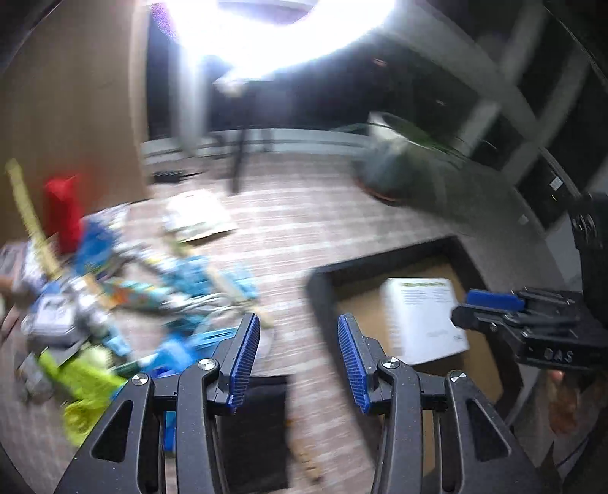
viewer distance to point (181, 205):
30.5 cm.
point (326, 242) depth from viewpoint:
34.5 cm.
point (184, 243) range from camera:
29.2 cm.
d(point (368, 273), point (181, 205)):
28.6 cm.
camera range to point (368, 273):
31.6 cm.
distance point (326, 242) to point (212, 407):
29.9 cm.
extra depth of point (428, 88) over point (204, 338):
18.9 cm.
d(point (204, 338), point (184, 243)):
14.1 cm.
